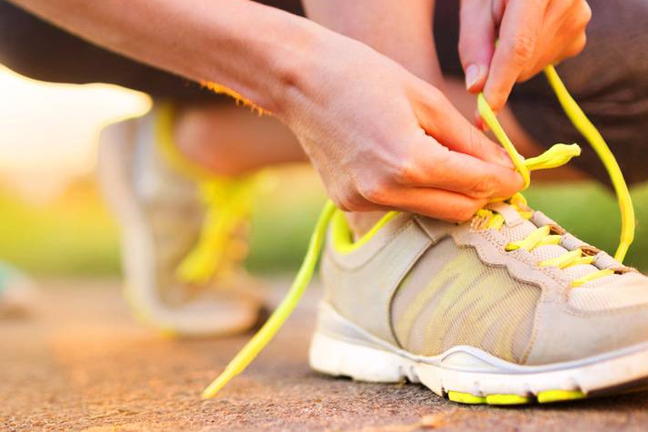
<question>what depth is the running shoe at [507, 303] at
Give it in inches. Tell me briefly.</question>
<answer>From where the picture was taken, the running shoe at [507, 303] is about 23 in away.</answer>
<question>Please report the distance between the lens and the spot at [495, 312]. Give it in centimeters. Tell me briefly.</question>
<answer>From the lens, the spot at [495, 312] is about 59 cm away.</answer>
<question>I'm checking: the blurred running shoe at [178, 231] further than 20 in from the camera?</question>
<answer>yes</answer>
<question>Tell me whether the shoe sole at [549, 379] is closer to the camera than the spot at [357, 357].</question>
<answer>yes</answer>
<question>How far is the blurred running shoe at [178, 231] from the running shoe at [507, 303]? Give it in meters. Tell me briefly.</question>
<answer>From the blurred running shoe at [178, 231] to the running shoe at [507, 303] it is 0.49 m.</answer>
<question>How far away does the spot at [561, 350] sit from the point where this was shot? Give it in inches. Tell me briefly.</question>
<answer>The z-distance from the camera to the spot at [561, 350] is 22 in.</answer>
